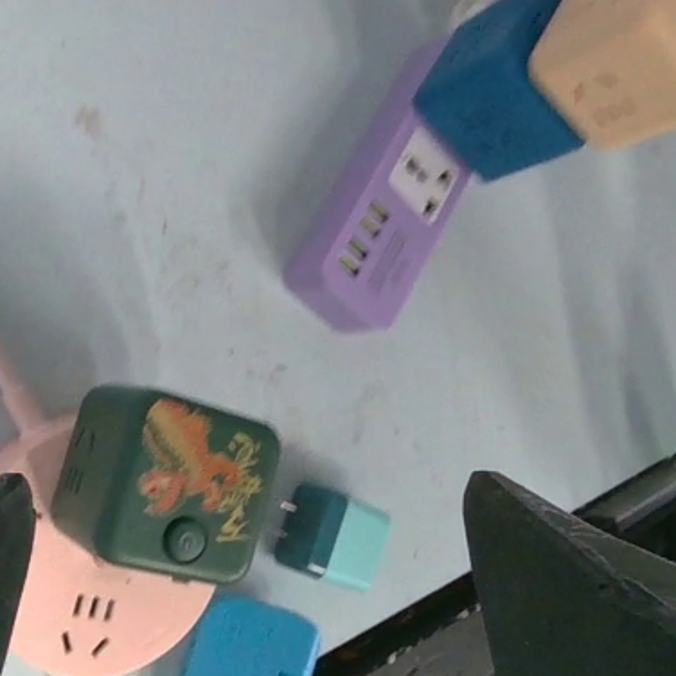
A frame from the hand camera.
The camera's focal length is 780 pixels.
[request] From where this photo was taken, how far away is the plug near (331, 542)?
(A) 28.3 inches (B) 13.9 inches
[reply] (B) 13.9 inches
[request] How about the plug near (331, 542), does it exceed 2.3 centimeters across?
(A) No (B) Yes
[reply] (B) Yes
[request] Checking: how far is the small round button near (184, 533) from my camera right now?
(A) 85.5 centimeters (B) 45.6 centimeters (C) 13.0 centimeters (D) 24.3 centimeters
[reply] (D) 24.3 centimeters
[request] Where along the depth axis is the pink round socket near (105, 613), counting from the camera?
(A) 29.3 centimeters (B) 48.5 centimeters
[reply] (A) 29.3 centimeters
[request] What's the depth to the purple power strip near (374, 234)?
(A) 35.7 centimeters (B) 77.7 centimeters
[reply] (A) 35.7 centimeters
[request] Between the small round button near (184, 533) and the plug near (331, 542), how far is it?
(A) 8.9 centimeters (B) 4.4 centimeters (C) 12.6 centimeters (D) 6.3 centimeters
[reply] (C) 12.6 centimeters
